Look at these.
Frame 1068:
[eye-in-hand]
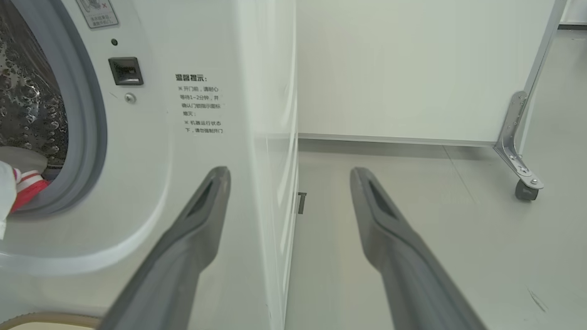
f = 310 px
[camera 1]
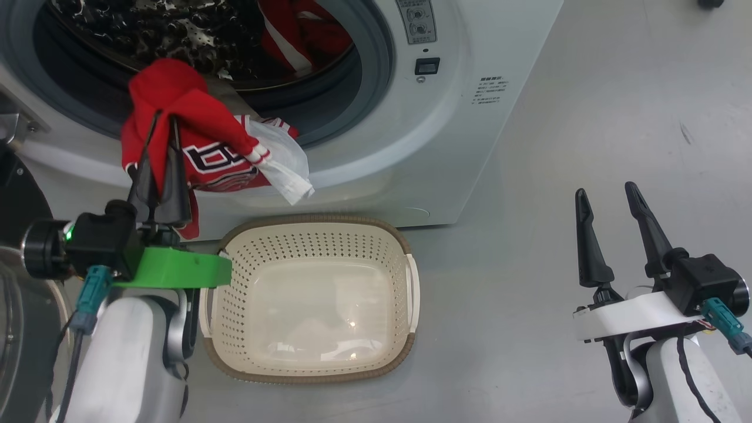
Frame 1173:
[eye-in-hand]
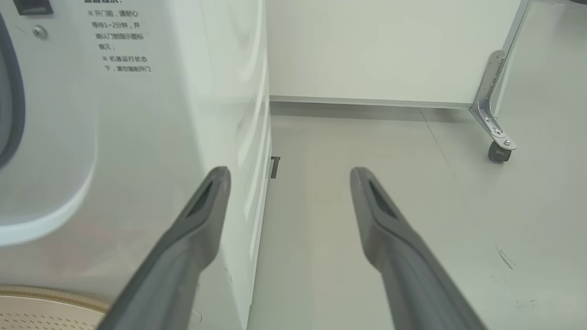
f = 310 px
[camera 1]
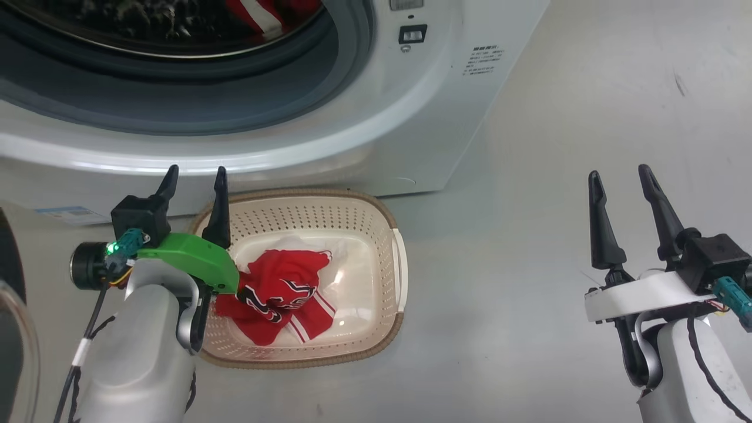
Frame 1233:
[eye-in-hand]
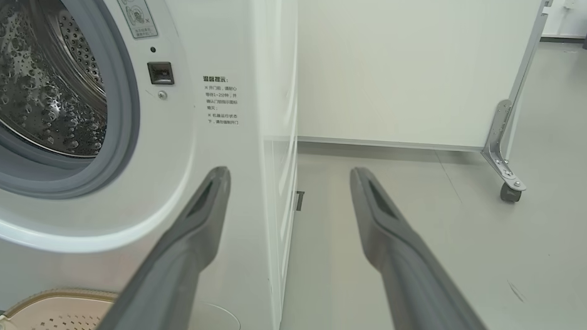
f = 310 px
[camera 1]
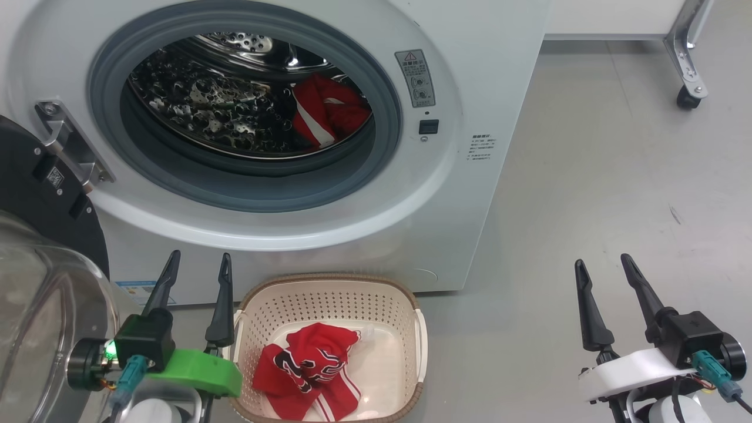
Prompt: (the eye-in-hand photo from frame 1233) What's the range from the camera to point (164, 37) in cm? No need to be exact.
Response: 24 cm

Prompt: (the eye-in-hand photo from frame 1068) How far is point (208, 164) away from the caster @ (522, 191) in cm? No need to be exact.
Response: 82 cm

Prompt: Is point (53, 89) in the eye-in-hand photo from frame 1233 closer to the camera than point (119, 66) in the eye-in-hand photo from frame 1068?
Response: no

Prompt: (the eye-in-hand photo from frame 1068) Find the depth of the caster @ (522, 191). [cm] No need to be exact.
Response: 77 cm

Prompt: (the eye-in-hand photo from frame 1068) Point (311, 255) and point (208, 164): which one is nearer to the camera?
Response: point (208, 164)

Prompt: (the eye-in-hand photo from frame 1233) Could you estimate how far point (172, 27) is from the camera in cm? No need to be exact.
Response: 24 cm

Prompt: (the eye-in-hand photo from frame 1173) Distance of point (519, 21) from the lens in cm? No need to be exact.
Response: 70 cm

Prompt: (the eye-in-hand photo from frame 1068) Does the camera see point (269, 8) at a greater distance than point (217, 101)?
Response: yes

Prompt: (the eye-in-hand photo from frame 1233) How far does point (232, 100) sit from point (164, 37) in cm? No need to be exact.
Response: 8 cm

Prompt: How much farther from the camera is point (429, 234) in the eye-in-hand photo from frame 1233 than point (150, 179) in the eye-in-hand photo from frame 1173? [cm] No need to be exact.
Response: 50 cm

